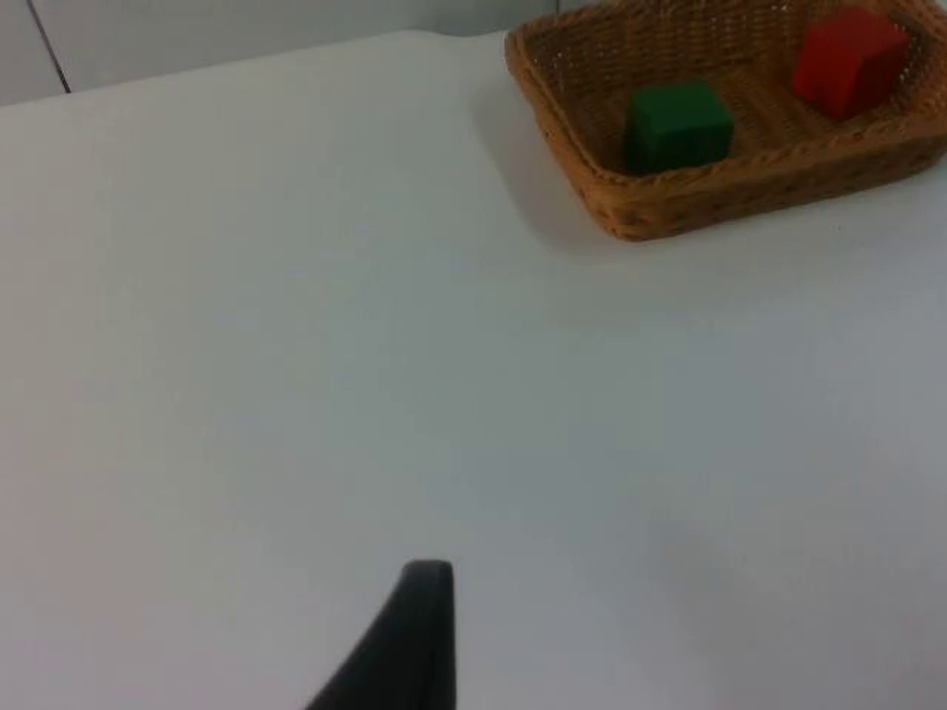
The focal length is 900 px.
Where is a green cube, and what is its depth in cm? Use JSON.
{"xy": [678, 122], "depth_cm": 54.9}
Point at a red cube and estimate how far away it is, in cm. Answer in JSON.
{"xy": [853, 55], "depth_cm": 59.1}
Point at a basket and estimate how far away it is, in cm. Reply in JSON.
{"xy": [577, 62], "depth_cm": 64.0}
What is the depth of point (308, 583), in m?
0.429
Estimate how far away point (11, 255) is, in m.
0.578
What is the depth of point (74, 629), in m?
0.416
